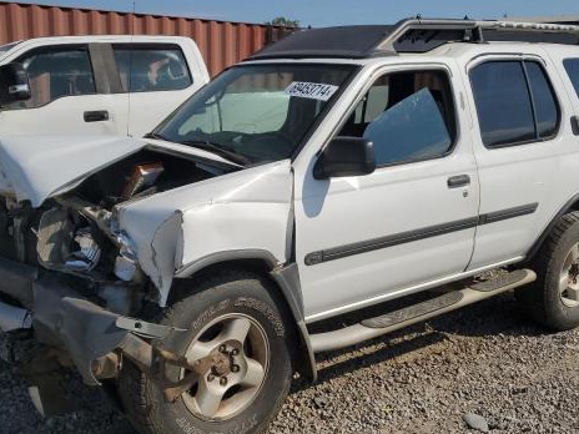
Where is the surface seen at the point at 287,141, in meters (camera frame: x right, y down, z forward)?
(-0.01, -0.39, 3.54)

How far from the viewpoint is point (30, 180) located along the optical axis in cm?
312

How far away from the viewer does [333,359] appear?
427 cm

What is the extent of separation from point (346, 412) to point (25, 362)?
5.44 ft

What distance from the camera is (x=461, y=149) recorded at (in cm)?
403

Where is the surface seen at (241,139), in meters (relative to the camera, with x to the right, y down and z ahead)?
(-0.27, -0.44, 3.81)

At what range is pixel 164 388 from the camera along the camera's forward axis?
2.92 metres

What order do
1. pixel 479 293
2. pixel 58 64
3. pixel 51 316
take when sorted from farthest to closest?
pixel 58 64 > pixel 479 293 > pixel 51 316

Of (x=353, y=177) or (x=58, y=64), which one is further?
(x=58, y=64)

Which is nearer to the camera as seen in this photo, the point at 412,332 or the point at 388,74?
the point at 388,74

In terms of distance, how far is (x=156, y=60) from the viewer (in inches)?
280

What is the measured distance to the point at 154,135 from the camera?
429 centimetres

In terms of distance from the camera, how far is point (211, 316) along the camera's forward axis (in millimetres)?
3014

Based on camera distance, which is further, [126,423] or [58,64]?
[58,64]

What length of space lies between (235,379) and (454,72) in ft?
7.31

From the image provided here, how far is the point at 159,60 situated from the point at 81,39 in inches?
32.4

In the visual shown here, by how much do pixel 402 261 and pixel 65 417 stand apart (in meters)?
1.99

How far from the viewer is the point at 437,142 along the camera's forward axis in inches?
157

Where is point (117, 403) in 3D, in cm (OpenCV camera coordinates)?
(-77, 84, 307)

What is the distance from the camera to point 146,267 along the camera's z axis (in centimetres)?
284

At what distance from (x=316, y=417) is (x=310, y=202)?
117 cm

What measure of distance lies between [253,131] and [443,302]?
1525mm

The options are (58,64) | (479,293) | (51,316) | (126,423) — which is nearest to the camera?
(51,316)
